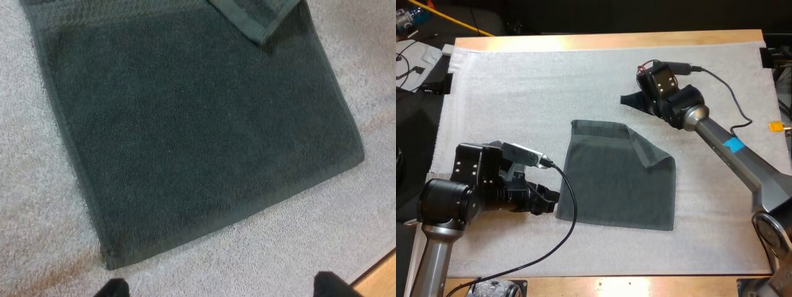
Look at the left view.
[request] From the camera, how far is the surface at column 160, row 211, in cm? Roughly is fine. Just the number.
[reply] 35
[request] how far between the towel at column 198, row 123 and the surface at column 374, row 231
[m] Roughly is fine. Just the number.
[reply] 0.24
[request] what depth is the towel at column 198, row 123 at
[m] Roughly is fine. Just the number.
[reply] 0.37
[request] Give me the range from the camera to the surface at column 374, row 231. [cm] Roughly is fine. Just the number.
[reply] 43
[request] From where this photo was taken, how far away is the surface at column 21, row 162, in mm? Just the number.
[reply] 319
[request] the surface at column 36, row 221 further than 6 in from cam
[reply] Yep.
